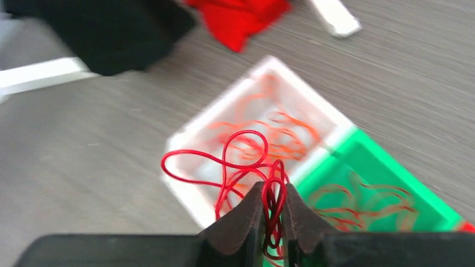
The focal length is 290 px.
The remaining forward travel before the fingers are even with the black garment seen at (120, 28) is 0.170 metres.
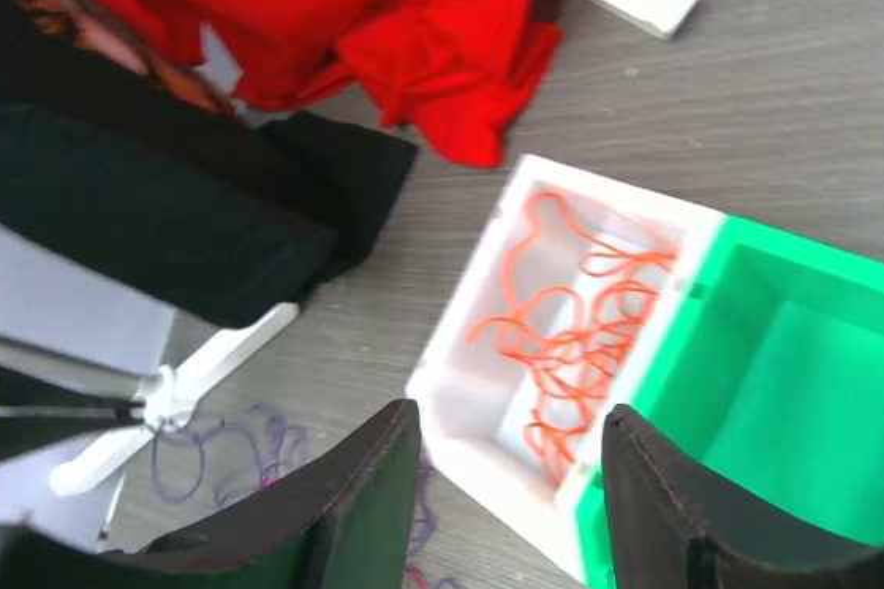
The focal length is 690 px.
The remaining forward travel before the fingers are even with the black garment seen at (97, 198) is 0.175 metres.
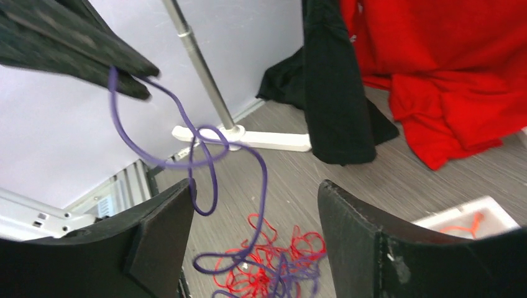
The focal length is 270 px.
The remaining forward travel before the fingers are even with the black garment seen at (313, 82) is 0.158 metres.
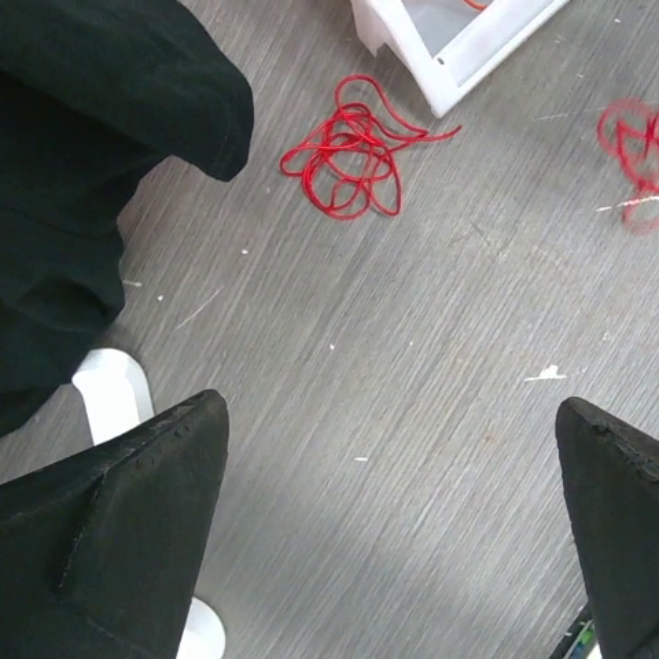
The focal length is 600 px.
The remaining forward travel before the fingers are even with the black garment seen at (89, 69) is 0.068 metres.
